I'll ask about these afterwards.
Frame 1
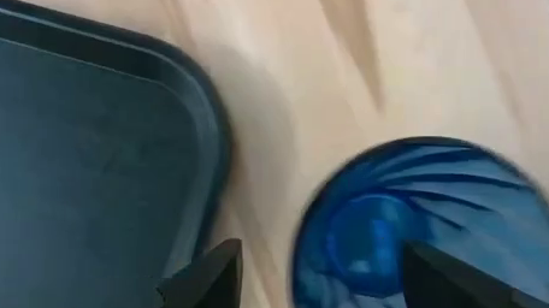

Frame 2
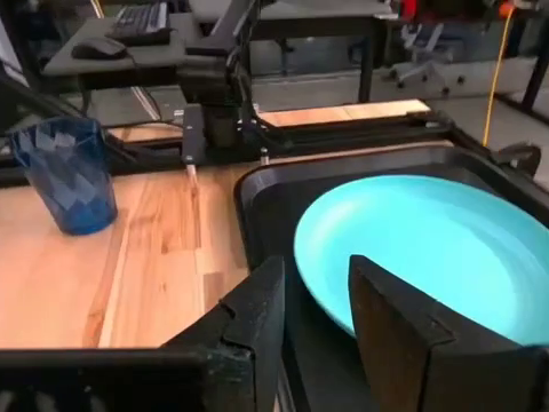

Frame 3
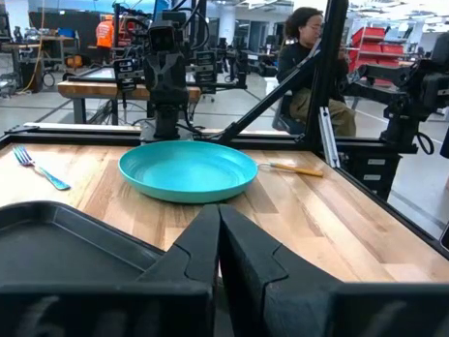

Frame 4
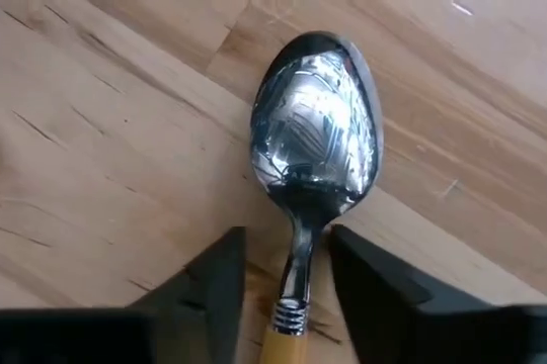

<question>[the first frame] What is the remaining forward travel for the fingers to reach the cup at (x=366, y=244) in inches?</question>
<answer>roughly 4.4 inches</answer>
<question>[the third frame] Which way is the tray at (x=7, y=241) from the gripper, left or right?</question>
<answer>left</answer>
